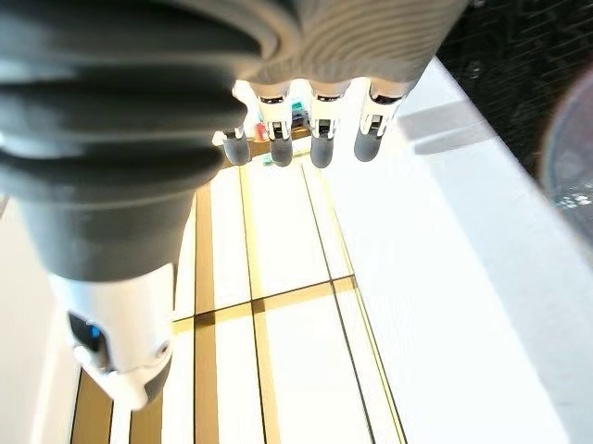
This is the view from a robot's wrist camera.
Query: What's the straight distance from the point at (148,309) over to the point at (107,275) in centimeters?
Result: roughly 1.5 centimetres
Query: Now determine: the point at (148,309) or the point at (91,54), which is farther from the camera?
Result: the point at (148,309)
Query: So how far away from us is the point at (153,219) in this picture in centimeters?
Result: roughly 6.1 centimetres
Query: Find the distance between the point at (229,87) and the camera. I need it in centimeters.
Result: roughly 6.2 centimetres
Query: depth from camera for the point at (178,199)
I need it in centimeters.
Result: roughly 6.4 centimetres
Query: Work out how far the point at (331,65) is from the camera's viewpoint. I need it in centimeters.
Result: roughly 7.8 centimetres
